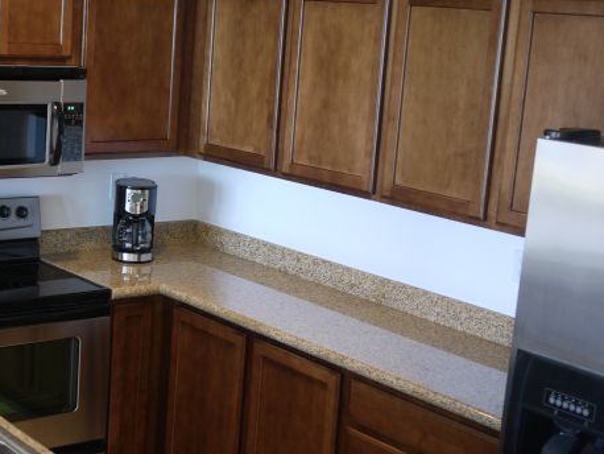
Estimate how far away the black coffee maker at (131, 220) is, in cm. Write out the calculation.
Opposite edges: (134, 176), (131, 263)
Physical size ≈ 34.6 cm
Size in the image = √((134 − 131)² + (263 − 176)²) = 87 px
Focal length ≈ 1160 px
Depth = focal length × physical size / size in the image = 1160 × 34.6 / 87 = 461.3 cm
